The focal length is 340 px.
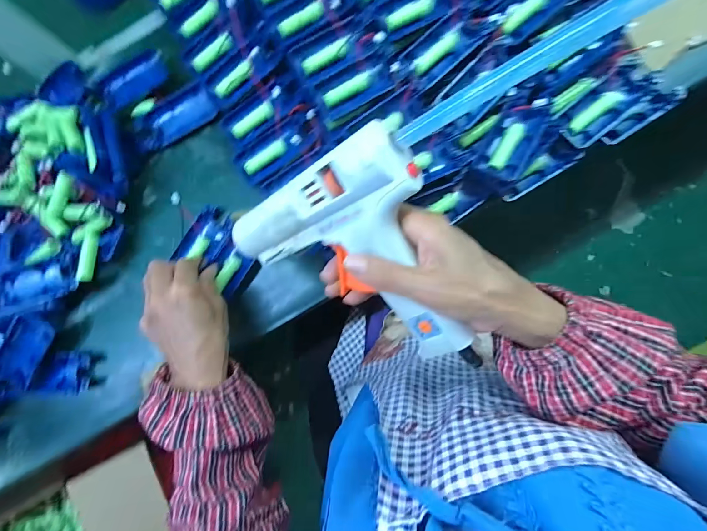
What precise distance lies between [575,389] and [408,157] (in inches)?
7.09

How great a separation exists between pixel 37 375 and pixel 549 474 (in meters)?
0.508

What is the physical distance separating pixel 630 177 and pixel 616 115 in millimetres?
894

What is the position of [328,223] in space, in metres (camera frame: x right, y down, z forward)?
(-0.018, -0.029, 0.235)

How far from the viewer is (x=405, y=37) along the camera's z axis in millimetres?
345

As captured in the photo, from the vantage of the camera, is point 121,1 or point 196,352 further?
point 121,1

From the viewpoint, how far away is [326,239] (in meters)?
0.244

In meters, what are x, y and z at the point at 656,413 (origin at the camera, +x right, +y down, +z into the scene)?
(0.203, 0.100, 0.226)

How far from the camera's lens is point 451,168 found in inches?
13.65

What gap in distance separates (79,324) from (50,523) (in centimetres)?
52.0

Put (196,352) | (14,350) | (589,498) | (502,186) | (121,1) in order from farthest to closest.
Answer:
1. (121,1)
2. (14,350)
3. (502,186)
4. (196,352)
5. (589,498)

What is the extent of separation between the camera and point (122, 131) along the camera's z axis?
38.0cm

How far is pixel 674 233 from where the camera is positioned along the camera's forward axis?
3.290 ft

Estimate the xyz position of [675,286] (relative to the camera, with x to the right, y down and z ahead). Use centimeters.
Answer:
(94.3, 6.1, 98.8)

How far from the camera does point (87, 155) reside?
1.189 feet

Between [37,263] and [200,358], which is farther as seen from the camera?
[37,263]

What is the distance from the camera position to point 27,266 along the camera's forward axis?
14.54 inches

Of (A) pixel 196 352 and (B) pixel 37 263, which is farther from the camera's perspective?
(B) pixel 37 263

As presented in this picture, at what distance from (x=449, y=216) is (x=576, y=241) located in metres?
0.918

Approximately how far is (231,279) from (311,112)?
0.671ft

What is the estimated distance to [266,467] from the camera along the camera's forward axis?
1038 millimetres

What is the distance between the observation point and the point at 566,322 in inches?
8.53

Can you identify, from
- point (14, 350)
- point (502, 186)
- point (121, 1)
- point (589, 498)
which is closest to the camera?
point (589, 498)
